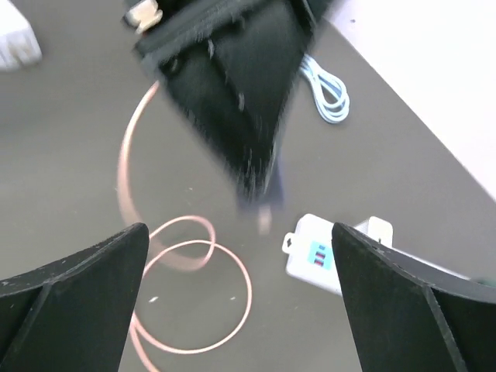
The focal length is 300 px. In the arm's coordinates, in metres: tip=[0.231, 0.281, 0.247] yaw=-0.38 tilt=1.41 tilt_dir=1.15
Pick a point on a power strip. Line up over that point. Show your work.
Power strip: at (19, 46)
Where the gripper would land: (191, 306)
Gap right in the picture: about -0.256 m
Gap up in the picture: about 0.297 m
Picture right, in the arm's axes = (cos(yaw), sin(yaw)) = (cos(-0.38), sin(-0.38)) = (0.929, -0.371)
Picture up, in the arm's axes = (-sin(yaw), cos(yaw)) = (0.371, 0.929)
Move = gap right * picture right + gap up * picture up = -0.256 * (0.929, -0.371) + 0.297 * (0.371, 0.929) = (-0.128, 0.371) m
Target = tip + move = (0.231, 0.281) + (-0.128, 0.371) = (0.103, 0.652) m
Length of the move = sqrt((-0.128)^2 + 0.371^2) = 0.392 m
Lined up already (within 0.02 m)? 0.392 >= 0.02, so no
